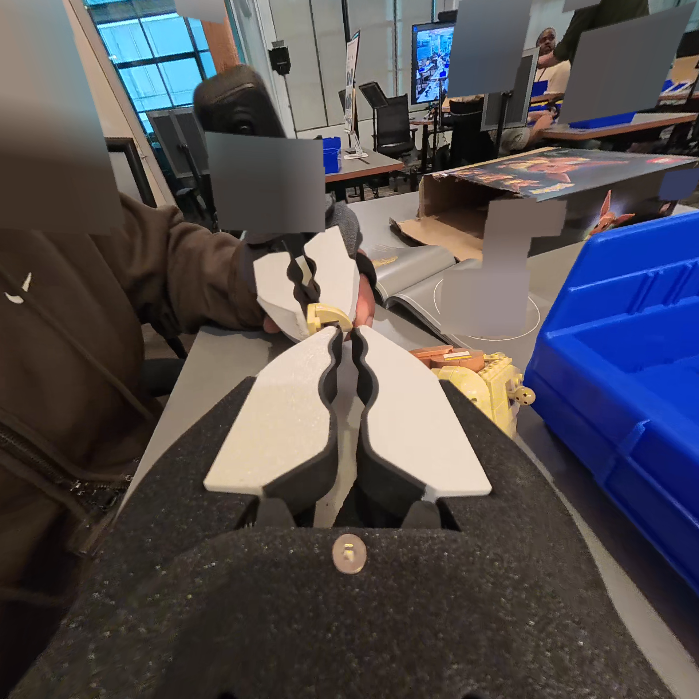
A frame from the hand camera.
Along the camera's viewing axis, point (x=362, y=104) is 438.9 cm out.
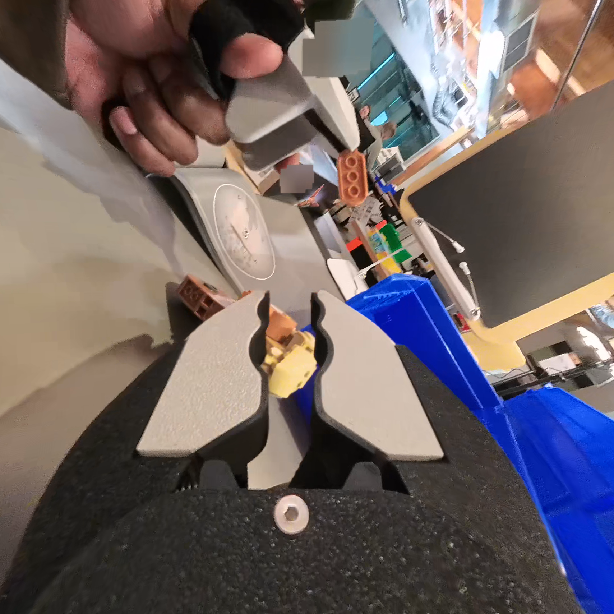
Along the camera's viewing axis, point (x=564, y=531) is 24.3 cm out.
